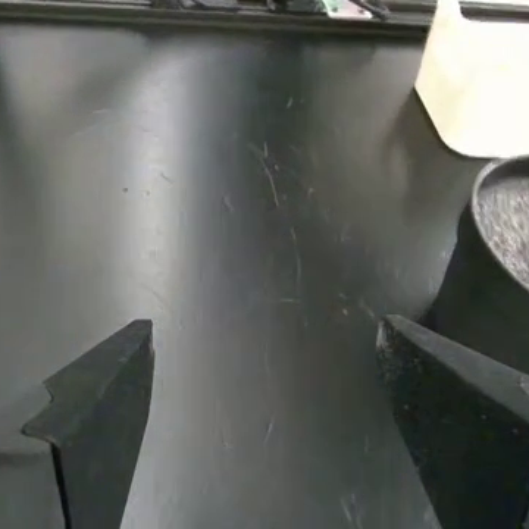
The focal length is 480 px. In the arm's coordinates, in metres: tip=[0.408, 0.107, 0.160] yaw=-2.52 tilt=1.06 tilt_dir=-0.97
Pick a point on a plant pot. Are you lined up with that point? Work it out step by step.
Plant pot: at (490, 313)
Going straight down, the gripper lands at: (236, 514)
Gap right in the picture ≈ 0.124 m
Gap up in the picture ≈ 0.079 m
Picture right, in the arm's axes = (cos(yaw), sin(yaw)) = (cos(-2.52), sin(-2.52)) = (-0.813, -0.582)
Picture up, in the arm's axes = (-sin(yaw), cos(yaw)) = (0.582, -0.813)
Move = gap right * picture right + gap up * picture up = 0.124 * (-0.813, -0.582) + 0.079 * (0.582, -0.813) = (-0.055, -0.136) m
Target = tip + move = (0.408, 0.107) + (-0.055, -0.136) = (0.353, -0.029) m
Distance to move = sqrt((-0.055)^2 + (-0.136)^2) = 0.147 m
Lined up (within 0.02 m)? 0.147 >= 0.02, so no
